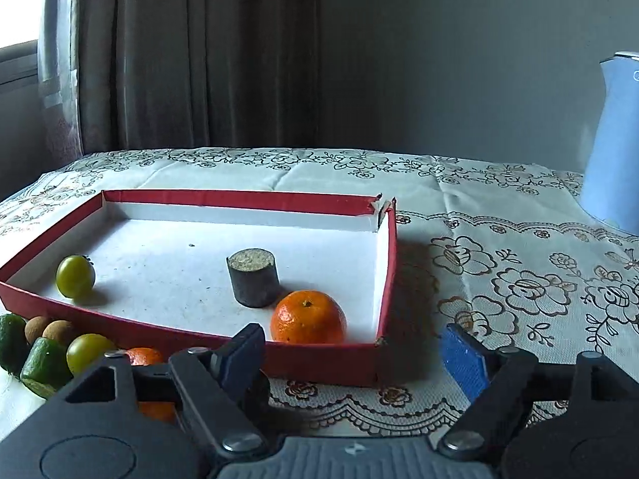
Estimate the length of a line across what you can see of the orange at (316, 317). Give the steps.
Physical span ≈ 4.1 cm
Endpoints: (271, 317), (344, 317)
Span in pixels = 344 - 271 = 73 px
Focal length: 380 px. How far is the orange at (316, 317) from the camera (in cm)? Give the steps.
Depth = focal length * physical span / span in pixels = 380 * 4.1 / 73 = 21.3 cm
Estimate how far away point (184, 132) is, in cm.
85.2
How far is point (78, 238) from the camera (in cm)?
31.3
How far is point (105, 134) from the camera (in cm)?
67.5
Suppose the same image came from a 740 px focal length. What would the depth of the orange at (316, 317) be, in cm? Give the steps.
Depth = focal length * physical span / span in pixels = 740 * 4.1 / 73 = 41.6 cm
